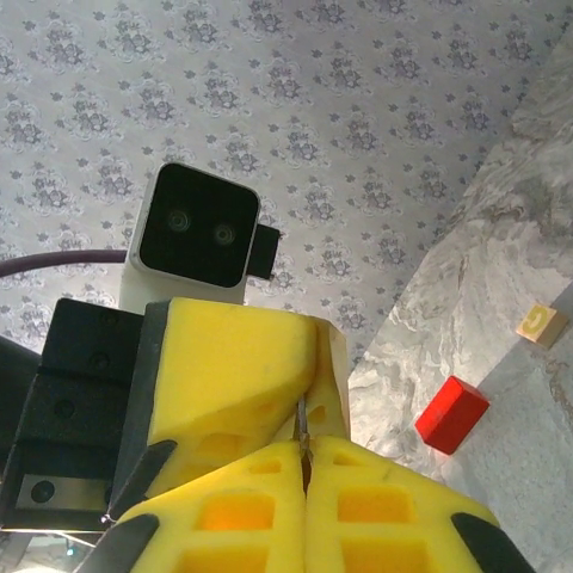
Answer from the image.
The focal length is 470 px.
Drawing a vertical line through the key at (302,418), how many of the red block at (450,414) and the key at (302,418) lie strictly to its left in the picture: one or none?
none
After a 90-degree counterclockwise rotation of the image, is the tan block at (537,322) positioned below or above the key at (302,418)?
above
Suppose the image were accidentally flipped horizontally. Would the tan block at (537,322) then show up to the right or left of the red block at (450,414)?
left
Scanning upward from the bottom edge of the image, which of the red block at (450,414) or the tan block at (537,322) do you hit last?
the tan block
